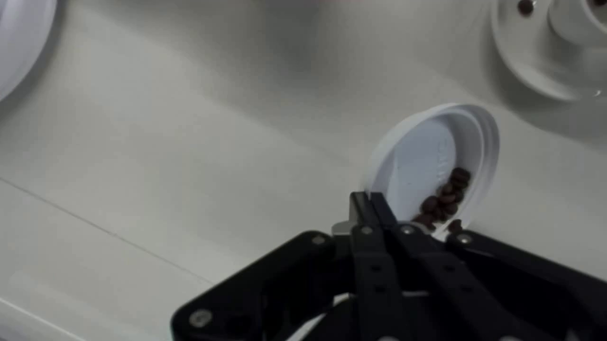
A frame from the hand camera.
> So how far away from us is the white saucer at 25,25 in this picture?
23.7 cm.
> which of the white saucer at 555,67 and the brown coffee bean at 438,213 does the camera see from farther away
the white saucer
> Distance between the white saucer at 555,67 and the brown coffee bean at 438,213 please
~13.5 cm
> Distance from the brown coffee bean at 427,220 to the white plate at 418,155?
About 4.0 cm, straight-line.
